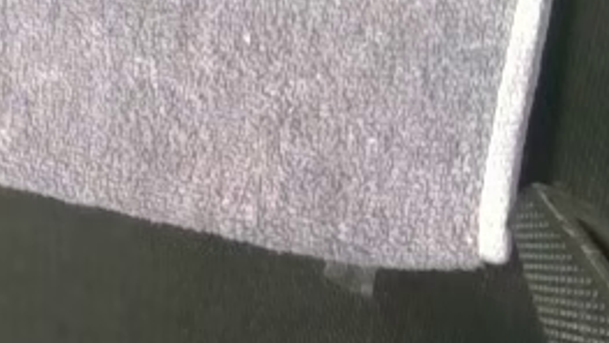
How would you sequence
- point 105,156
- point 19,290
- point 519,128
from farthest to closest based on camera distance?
point 19,290
point 105,156
point 519,128

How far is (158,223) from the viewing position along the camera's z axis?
0.220 metres

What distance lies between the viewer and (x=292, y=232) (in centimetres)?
19.8

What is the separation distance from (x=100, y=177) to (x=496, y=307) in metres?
0.112

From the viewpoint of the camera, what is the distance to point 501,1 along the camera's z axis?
0.179 metres

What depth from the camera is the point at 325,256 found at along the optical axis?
0.197 meters

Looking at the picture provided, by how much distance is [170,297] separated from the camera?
0.223 m

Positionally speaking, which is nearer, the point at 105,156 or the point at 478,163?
the point at 478,163

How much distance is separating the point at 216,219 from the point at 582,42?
96 mm

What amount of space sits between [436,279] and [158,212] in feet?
0.252

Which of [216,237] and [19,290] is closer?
[216,237]

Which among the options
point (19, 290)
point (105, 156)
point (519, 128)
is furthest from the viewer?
point (19, 290)

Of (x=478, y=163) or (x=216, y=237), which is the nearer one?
(x=478, y=163)

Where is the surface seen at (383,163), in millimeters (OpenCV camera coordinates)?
(18, -2, 189)

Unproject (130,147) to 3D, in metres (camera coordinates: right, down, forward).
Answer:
(-0.049, -0.007, 0.210)

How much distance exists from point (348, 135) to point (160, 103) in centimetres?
5.3

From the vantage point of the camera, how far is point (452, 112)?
0.603 feet

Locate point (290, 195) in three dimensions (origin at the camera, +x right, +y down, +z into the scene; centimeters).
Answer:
(-0.4, 0.7, 19.7)

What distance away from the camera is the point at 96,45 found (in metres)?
0.210

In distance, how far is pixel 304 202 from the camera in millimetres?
196

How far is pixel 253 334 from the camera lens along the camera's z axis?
21.6 centimetres

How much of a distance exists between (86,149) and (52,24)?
38mm

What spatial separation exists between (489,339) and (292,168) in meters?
0.065
